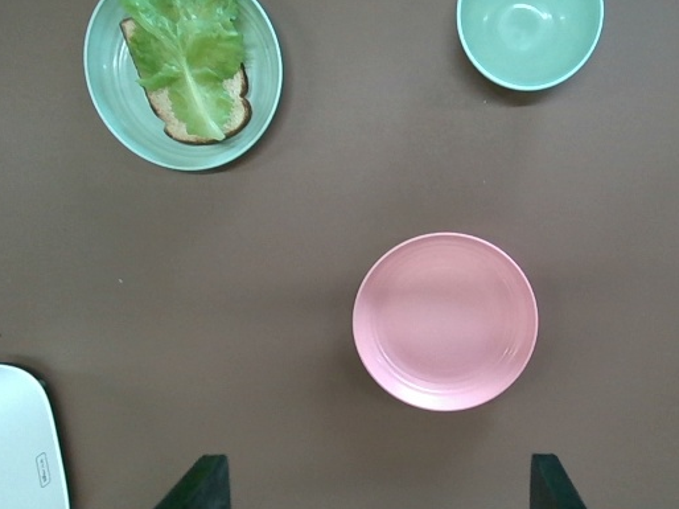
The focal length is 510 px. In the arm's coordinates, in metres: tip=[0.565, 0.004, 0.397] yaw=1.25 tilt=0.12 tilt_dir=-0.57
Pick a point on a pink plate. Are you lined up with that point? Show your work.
Pink plate: at (445, 316)
Going straight down, the gripper lands at: (414, 256)
Gap right in the picture ≈ 0.034 m
Gap up in the picture ≈ -0.068 m
Picture right, in the arm's axes = (cos(yaw), sin(yaw)) = (cos(1.25), sin(1.25)) = (0.315, 0.949)
Picture up, in the arm's axes = (-sin(yaw), cos(yaw)) = (-0.949, 0.315)
Move = gap right × picture right + gap up × picture up = 0.034 × (0.315, 0.949) + (-0.068) × (-0.949, 0.315) = (0.075, 0.011) m
New position = tip + move = (0.565, 0.004) + (0.075, 0.011) = (0.640, 0.015) m
Length of the move = √(0.075² + 0.011²) = 0.076 m
Lined up (within 0.02 m)? 0.076 ≥ 0.02, so no
